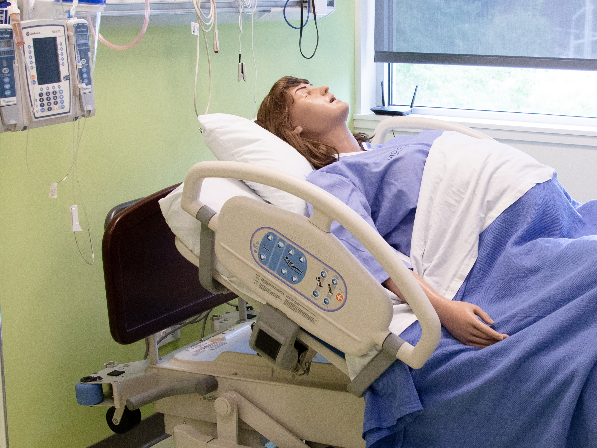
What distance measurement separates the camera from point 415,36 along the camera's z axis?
3.91 m

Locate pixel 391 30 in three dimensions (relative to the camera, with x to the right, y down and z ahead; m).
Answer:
(0.38, -0.79, 3.95)

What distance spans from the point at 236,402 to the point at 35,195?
767 mm

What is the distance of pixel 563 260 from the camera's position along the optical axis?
2044 mm

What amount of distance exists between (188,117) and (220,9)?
35 cm

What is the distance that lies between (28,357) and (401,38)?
6.78ft

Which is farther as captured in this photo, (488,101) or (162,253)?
(488,101)

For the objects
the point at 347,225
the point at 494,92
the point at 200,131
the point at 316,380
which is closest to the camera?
the point at 347,225

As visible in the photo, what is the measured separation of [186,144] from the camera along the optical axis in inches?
121

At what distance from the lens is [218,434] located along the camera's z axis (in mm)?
2478

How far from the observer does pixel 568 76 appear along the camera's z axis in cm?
363

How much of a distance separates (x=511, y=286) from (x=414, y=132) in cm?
191

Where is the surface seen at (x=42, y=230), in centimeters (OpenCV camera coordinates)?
(-68, 2, 263)

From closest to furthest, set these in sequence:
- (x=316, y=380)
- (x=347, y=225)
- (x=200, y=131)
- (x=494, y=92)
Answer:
(x=347, y=225)
(x=316, y=380)
(x=200, y=131)
(x=494, y=92)

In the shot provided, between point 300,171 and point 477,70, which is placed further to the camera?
point 477,70

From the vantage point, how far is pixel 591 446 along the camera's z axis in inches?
72.4

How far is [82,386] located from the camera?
2528mm

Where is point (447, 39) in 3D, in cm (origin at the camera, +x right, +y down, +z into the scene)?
(60, -74, 385)

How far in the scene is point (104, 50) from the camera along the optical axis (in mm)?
2738

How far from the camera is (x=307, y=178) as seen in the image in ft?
7.91

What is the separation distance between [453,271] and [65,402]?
3.99 feet

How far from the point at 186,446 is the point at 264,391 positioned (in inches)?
11.1

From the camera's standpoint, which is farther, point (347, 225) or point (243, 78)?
point (243, 78)
